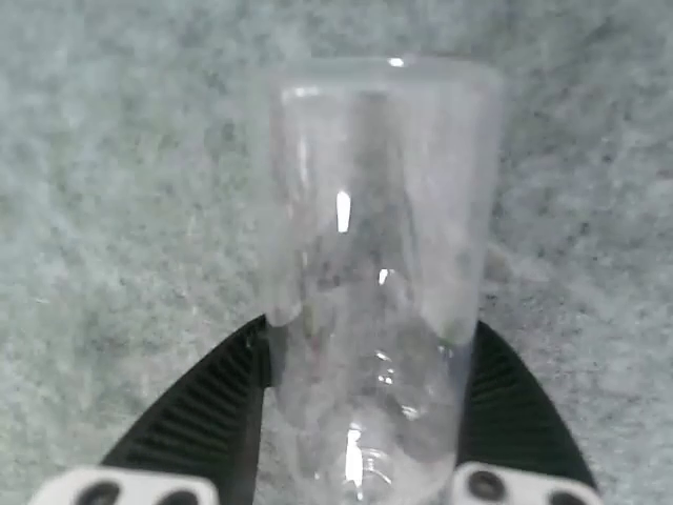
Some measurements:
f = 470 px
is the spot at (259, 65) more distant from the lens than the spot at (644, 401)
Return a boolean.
False

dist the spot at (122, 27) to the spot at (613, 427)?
~16.7 centimeters

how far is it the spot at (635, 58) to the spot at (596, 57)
~0.9 centimeters

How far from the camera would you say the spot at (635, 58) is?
~10.6 centimeters

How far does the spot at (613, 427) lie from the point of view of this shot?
~13.9 centimeters

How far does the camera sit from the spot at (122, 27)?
~10.7 centimeters

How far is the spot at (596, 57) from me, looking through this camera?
~10.6 centimeters

